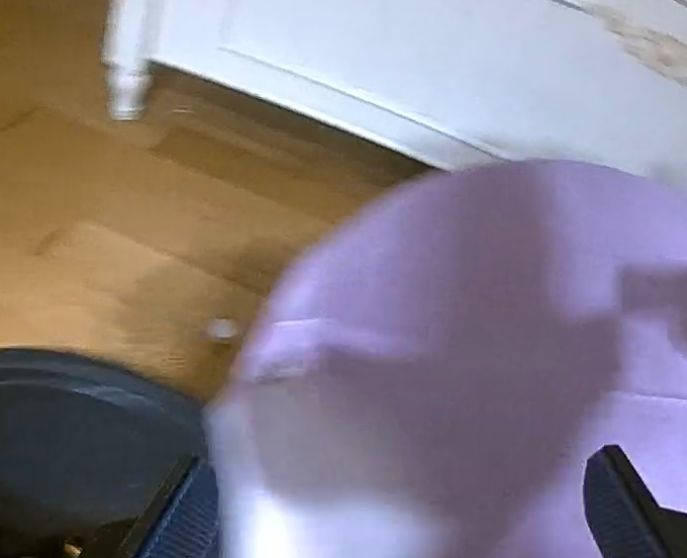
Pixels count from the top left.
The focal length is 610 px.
> Is the spot at pixel (97, 282) nearer the camera than the purple cloth at (513, 395), or is it the reverse?
the purple cloth at (513, 395)
> Work out how far the spot at pixel (217, 66) is from the camera's viewpoint. I need it in m.
1.037 metres
> Could you estimate how far the spot at pixel (556, 513) is from the camera? I need it in m.
0.184 metres
> Depth check: which is nearer the camera, the spot at pixel (462, 397) or the spot at pixel (113, 142)?
the spot at pixel (462, 397)
> Identify whichever of the spot at pixel (291, 211) and the spot at pixel (264, 378) lies farther from the camera.
the spot at pixel (291, 211)
> Based on this photo, what's the distance between the spot at pixel (264, 378) and the purple cloth at (513, 395)? I need it in m.
0.091 metres
